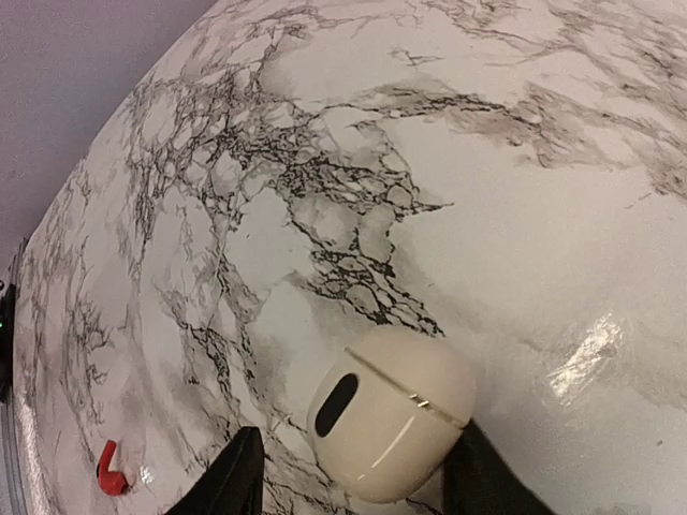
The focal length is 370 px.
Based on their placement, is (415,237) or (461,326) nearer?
(461,326)

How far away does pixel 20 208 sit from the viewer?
48.5 cm

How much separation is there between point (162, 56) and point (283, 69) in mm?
338

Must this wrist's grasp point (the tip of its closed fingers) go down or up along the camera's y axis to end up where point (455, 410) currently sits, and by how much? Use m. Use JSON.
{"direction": "up", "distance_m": 0.018}

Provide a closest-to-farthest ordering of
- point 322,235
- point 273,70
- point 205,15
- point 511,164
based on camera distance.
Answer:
1. point 511,164
2. point 322,235
3. point 273,70
4. point 205,15

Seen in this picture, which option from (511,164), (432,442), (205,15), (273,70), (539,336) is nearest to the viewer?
(432,442)

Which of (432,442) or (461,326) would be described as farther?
(461,326)

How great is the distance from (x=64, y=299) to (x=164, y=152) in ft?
0.557

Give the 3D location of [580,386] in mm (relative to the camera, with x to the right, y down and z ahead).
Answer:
(72, 39, 88)

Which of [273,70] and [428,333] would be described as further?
[273,70]

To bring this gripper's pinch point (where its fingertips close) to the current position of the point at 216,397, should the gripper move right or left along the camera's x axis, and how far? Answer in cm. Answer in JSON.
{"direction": "left", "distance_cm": 5.4}

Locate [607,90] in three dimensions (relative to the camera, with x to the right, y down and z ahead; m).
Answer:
(0.115, -0.069, 0.116)

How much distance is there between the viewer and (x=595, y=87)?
119 mm

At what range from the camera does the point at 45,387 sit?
0.249 metres

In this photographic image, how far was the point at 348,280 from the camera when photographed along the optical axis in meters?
0.143

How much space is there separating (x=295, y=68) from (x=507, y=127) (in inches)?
6.15

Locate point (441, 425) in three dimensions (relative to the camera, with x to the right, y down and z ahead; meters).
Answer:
(0.023, 0.037, 0.072)

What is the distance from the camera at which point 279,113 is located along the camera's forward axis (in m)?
0.214

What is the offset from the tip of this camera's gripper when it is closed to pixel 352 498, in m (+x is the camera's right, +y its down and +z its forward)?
(0.005, 0.030, 0.013)

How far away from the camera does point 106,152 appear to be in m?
0.381

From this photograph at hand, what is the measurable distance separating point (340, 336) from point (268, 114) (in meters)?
0.153

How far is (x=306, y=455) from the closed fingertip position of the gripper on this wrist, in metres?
0.036

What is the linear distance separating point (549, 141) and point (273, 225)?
0.128 meters

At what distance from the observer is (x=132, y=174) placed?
30.1 centimetres

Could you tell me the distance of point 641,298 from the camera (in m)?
0.087

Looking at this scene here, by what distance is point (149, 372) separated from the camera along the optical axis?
0.180 m

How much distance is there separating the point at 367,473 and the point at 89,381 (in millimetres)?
231
